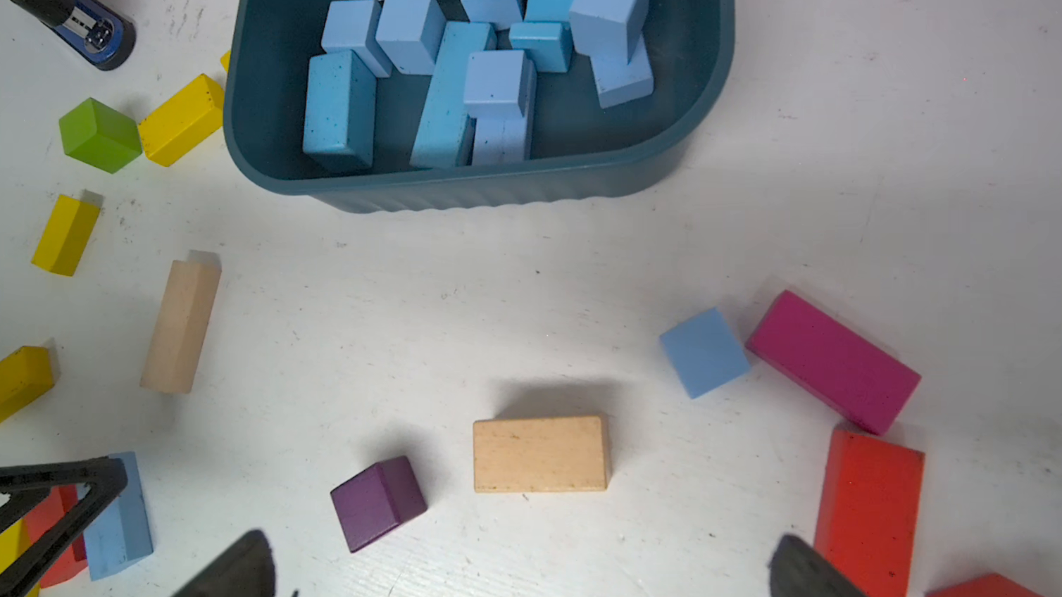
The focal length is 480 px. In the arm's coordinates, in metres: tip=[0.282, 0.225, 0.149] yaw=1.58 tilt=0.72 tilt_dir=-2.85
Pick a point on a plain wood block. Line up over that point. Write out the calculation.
Plain wood block: pixel (539, 454)
Going straight down, the gripper lands at: (587, 482)
Offset right in the image ≈ -0.021 m
Offset up in the image ≈ 0.009 m
Image right, in the arm's axes = (cos(yaw), sin(yaw)) = (cos(1.58), sin(1.58)) = (-0.009, 1.000)
Image up, in the arm's axes = (-sin(yaw), cos(yaw)) = (-1.000, -0.009)
Move = offset right × image right + offset up × image up = -0.021 × (-0.009, 1.000) + 0.009 × (-1.000, -0.009) = (-0.009, -0.021) m
New position = tip + move = (0.282, 0.225) + (-0.009, -0.021) = (0.273, 0.204) m
Distance to move = √((-0.009)² + (-0.021)²) = 0.023 m
Lined up before moving (within 0.02 m)? 0.023 ≥ 0.02, so no
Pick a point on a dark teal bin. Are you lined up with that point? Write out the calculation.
Dark teal bin: pixel (701, 114)
Going straight down, the gripper lands at: (587, 482)
Offset right in the image ≈ 0.051 m
Offset up in the image ≈ 0.132 m
Image right, in the arm's axes = (cos(yaw), sin(yaw)) = (cos(1.58), sin(1.58)) = (-0.009, 1.000)
Image up, in the arm's axes = (-sin(yaw), cos(yaw)) = (-1.000, -0.009)
Move = offset right × image right + offset up × image up = 0.051 × (-0.009, 1.000) + 0.132 × (-1.000, -0.009) = (-0.132, 0.050) m
New position = tip + move = (0.282, 0.225) + (-0.132, 0.050) = (0.150, 0.275) m
Distance to move = √((-0.132)² + 0.050²) = 0.141 m
Lined up (within 0.02 m)? 0.141 ≥ 0.02, so no
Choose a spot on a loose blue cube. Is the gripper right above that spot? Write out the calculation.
Loose blue cube: pixel (703, 353)
Going straight down, the gripper lands at: (587, 482)
Offset right in the image ≈ 0.052 m
Offset up in the image ≈ 0.052 m
Image right, in the arm's axes = (cos(yaw), sin(yaw)) = (cos(1.58), sin(1.58)) = (-0.009, 1.000)
Image up, in the arm's axes = (-sin(yaw), cos(yaw)) = (-1.000, -0.009)
Move = offset right × image right + offset up × image up = 0.052 × (-0.009, 1.000) + 0.052 × (-1.000, -0.009) = (-0.052, 0.052) m
New position = tip + move = (0.282, 0.225) + (-0.052, 0.052) = (0.230, 0.277) m
Distance to move = √((-0.052)² + 0.052²) = 0.074 m
Lined up (within 0.02 m)? 0.074 ≥ 0.02, so no
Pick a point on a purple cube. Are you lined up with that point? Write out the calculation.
Purple cube: pixel (379, 502)
Going straight down, the gripper lands at: (587, 482)
Offset right in the image ≈ -0.097 m
Offset up in the image ≈ -0.012 m
Image right, in the arm's axes = (cos(yaw), sin(yaw)) = (cos(1.58), sin(1.58)) = (-0.009, 1.000)
Image up, in the arm's axes = (-sin(yaw), cos(yaw)) = (-1.000, -0.009)
Move = offset right × image right + offset up × image up = -0.097 × (-0.009, 1.000) + (-0.012) × (-1.000, -0.009) = (0.013, -0.097) m
New position = tip + move = (0.282, 0.225) + (0.013, -0.097) = (0.295, 0.128) m
Distance to move = √(0.013² + (-0.097)²) = 0.098 m
Lined up (within 0.02 m)? 0.098 ≥ 0.02, so no
